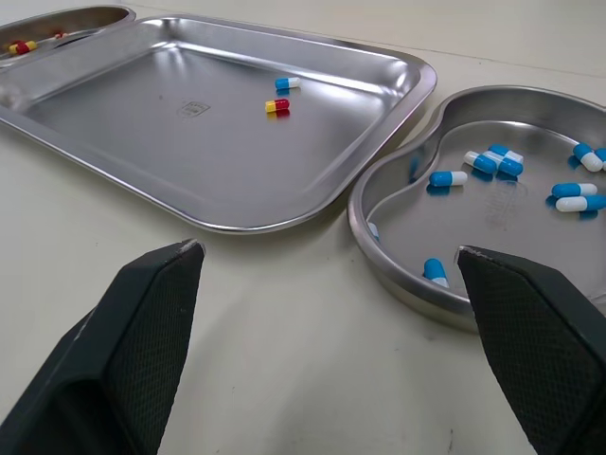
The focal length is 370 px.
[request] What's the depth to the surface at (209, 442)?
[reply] 0.118 m or so.
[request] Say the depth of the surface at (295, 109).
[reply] 0.268 m, roughly.
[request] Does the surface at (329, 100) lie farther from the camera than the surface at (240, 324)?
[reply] yep
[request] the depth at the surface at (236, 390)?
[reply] Somewhere near 0.130 m.
